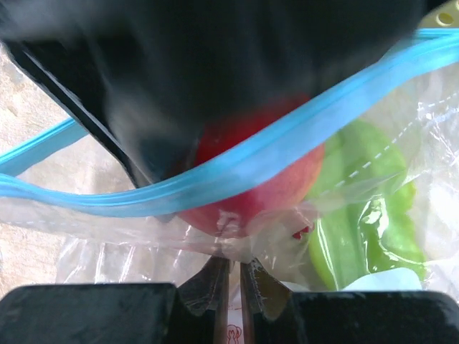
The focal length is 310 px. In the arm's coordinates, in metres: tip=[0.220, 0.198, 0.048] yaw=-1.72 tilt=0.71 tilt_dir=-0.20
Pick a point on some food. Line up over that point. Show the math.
Food: pixel (363, 243)
Where the gripper would land: (231, 232)
Error right in the image ≈ 0.068 m
Error up in the image ≈ 0.000 m
Image right, in the arm's axes = (cos(yaw), sin(yaw)) = (cos(-1.72), sin(-1.72)) = (-0.149, -0.989)
Image up, in the arm's axes = (-sin(yaw), cos(yaw)) = (0.989, -0.149)
Move = error right * image right + error up * image up = 0.068 * (-0.149, -0.989) + 0.000 * (0.989, -0.149) = (-0.010, -0.067) m
New position = tip + move = (0.220, 0.198) + (-0.010, -0.067) = (0.210, 0.131) m
Length of the move = sqrt((-0.010)^2 + (-0.067)^2) = 0.068 m
Lined up already (within 0.02 m)? 0.068 >= 0.02, so no
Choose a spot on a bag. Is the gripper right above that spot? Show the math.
Bag: pixel (359, 170)
Where the gripper would land: (231, 232)
Error right in the image ≈ 0.070 m
Error up in the image ≈ 0.038 m
Image right, in the arm's axes = (cos(yaw), sin(yaw)) = (cos(-1.72), sin(-1.72)) = (-0.149, -0.989)
Image up, in the arm's axes = (-sin(yaw), cos(yaw)) = (0.989, -0.149)
Move = error right * image right + error up * image up = 0.070 * (-0.149, -0.989) + 0.038 * (0.989, -0.149) = (0.027, -0.075) m
New position = tip + move = (0.220, 0.198) + (0.027, -0.075) = (0.247, 0.123) m
Length of the move = sqrt(0.027^2 + (-0.075)^2) = 0.080 m
Lined up (within 0.02 m)? 0.080 >= 0.02, so no
